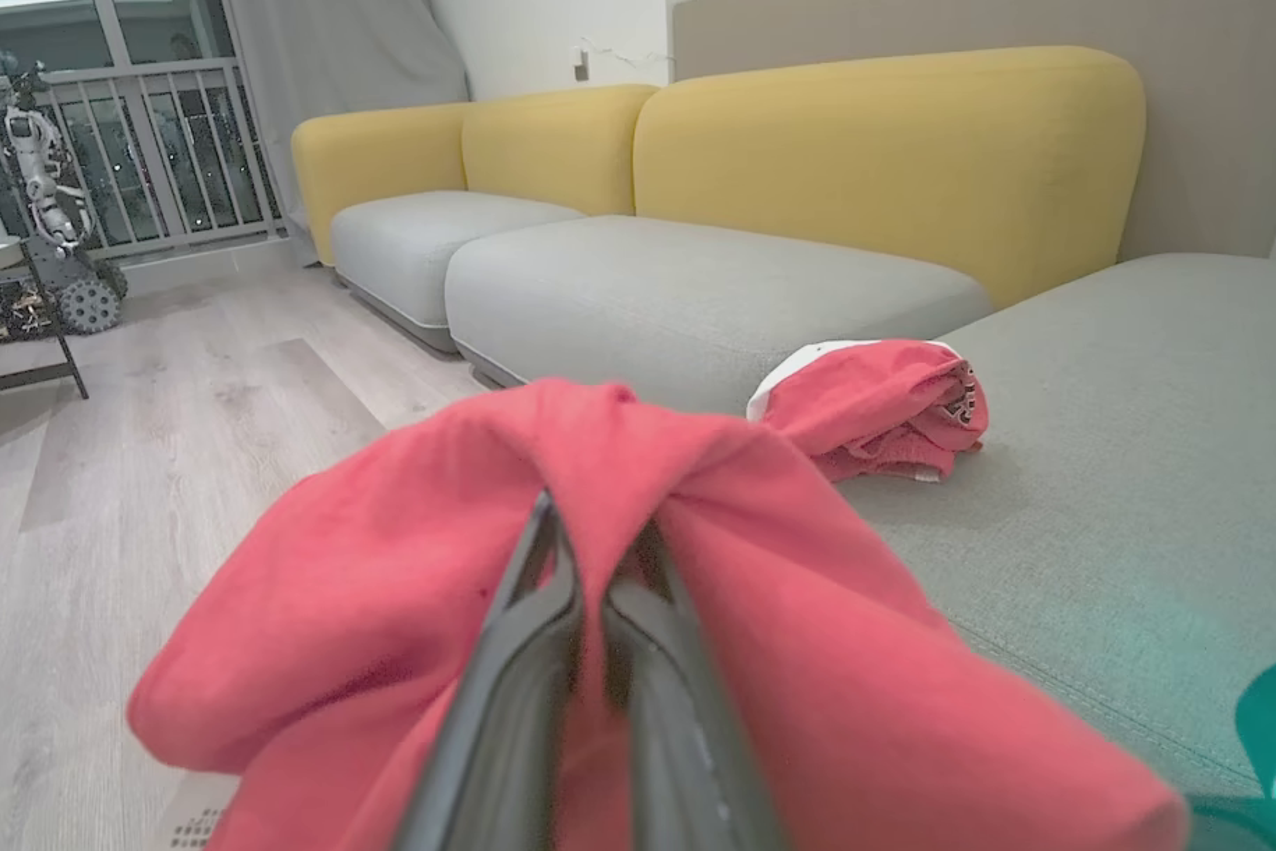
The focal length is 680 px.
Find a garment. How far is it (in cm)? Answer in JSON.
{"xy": [870, 401], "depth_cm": 49.0}
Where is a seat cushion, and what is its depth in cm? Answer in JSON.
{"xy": [665, 306], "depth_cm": 107.4}
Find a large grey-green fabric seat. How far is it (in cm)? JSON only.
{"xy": [1223, 505], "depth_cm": 45.3}
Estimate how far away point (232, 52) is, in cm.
330.0
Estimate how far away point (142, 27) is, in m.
3.130
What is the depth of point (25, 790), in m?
0.759
